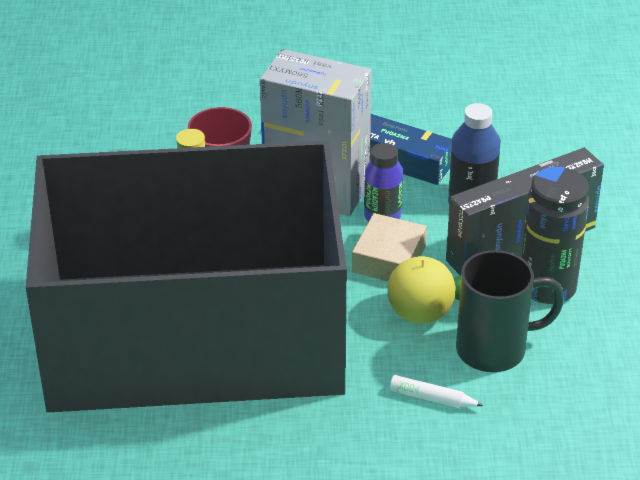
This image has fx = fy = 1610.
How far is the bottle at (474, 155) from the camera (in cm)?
184.3
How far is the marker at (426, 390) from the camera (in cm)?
161.0
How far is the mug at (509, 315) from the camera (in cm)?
166.6
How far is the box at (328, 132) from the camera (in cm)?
180.4
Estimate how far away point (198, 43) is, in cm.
210.7
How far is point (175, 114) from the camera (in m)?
1.989
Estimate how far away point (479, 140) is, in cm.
178.0
